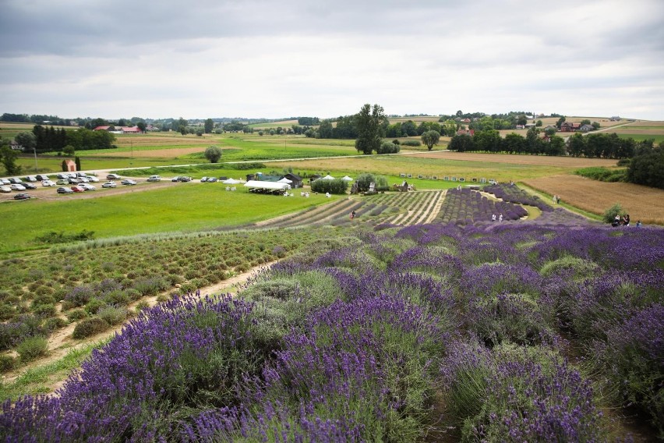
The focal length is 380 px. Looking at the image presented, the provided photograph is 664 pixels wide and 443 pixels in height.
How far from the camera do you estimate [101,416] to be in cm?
334

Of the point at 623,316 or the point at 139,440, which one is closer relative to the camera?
the point at 139,440

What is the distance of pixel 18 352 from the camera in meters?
7.53

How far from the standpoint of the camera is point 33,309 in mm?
10508

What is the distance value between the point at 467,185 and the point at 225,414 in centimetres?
7694

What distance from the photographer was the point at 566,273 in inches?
263

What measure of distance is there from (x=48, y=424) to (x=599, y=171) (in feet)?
292

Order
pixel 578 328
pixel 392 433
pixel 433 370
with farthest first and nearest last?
pixel 578 328 → pixel 433 370 → pixel 392 433

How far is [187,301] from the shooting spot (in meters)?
5.75

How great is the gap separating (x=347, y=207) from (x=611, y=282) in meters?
43.5

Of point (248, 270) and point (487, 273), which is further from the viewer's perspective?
point (248, 270)

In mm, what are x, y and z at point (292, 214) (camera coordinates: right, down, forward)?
(-4447, -749, 43031)

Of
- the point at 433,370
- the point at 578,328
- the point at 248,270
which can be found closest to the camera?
the point at 433,370

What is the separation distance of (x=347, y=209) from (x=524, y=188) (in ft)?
121

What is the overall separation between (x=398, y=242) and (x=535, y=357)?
28.3 ft

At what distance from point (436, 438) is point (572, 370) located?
52.7 inches

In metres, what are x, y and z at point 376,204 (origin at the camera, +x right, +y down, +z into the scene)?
(5.82, -2.22, 50.34)

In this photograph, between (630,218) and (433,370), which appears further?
(630,218)

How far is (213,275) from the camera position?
41.8 feet

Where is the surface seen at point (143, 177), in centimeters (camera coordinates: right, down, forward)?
(-3790, -887, 7669)

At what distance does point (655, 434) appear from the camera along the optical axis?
3.10 metres

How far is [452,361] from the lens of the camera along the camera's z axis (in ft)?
12.4

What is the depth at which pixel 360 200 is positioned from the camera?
54969mm
